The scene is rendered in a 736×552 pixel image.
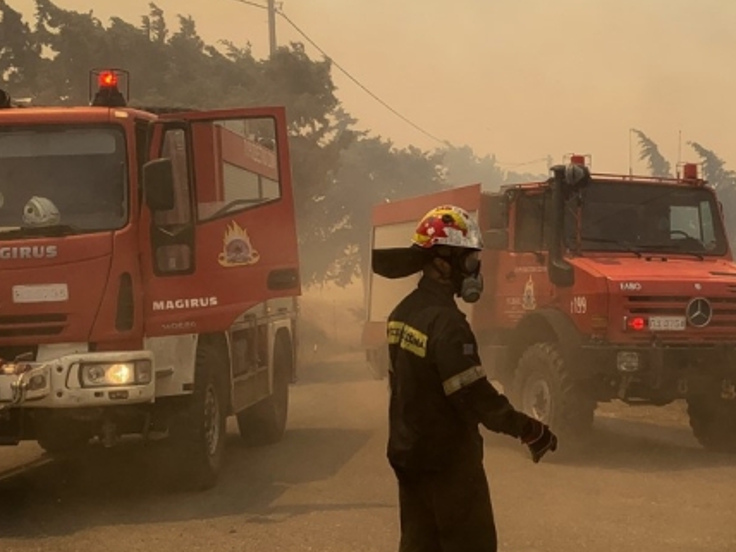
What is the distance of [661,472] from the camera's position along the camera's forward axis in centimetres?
1067

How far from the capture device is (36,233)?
883 cm

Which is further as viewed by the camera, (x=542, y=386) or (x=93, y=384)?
(x=542, y=386)

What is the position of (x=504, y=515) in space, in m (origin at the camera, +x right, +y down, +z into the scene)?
(1.02, 1.78, 8.45)

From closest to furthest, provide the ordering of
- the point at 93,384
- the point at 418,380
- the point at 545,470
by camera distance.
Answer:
1. the point at 418,380
2. the point at 93,384
3. the point at 545,470

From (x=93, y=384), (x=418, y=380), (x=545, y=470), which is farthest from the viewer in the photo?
(x=545, y=470)

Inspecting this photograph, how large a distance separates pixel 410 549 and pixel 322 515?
13.9 ft

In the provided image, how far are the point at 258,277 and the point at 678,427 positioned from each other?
701 centimetres

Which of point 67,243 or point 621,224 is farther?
point 621,224

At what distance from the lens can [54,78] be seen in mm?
36057

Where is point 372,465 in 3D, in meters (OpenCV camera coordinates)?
(0.05, 1.87, 11.29)

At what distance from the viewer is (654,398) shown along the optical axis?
11.4m

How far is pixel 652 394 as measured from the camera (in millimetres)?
11276

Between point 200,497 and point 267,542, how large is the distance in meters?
2.07

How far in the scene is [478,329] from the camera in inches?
523

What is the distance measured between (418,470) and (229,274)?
18.4ft

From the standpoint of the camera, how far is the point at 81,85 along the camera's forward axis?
3598 cm

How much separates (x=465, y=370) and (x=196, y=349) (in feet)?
18.5

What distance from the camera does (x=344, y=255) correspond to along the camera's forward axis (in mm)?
45973

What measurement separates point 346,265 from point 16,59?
15728 millimetres

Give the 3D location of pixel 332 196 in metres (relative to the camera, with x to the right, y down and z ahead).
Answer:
(-1.42, -3.22, 46.58)

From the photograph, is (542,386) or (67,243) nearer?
(67,243)

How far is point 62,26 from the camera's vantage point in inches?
1433
